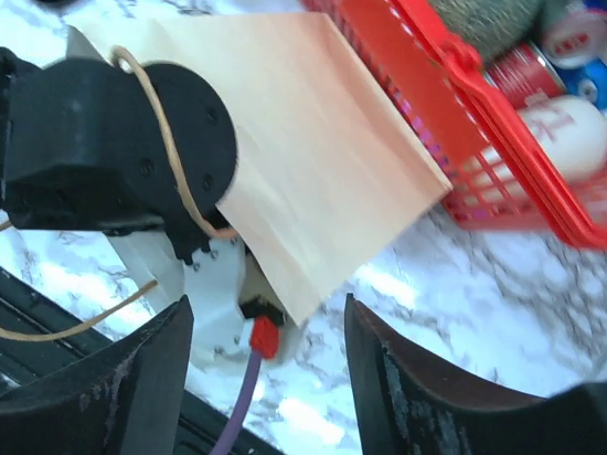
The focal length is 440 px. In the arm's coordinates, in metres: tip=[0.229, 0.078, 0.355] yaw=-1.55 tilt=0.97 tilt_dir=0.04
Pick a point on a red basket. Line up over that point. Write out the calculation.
Red basket: pixel (448, 67)
Spot straight below the gripper: (290, 297)
Gap right in the image ≈ 0.103 m
Gap up in the image ≈ 0.138 m
Image right, in the arm's axes = (cos(yaw), sin(yaw)) = (cos(-1.55), sin(-1.55)) = (0.021, -1.000)
Image up, in the arm's axes = (-sin(yaw), cos(yaw)) = (1.000, 0.021)
Move = gap right * image right + gap up * image up = 0.103 * (0.021, -1.000) + 0.138 * (1.000, 0.021) = (0.140, -0.100) m
New position = tip + move = (0.229, 0.078) + (0.140, -0.100) = (0.369, -0.022) m
Length of the move = sqrt(0.140^2 + (-0.100)^2) = 0.172 m
Lined up to begin with (within 0.02 m)? 0.172 >= 0.02, so no
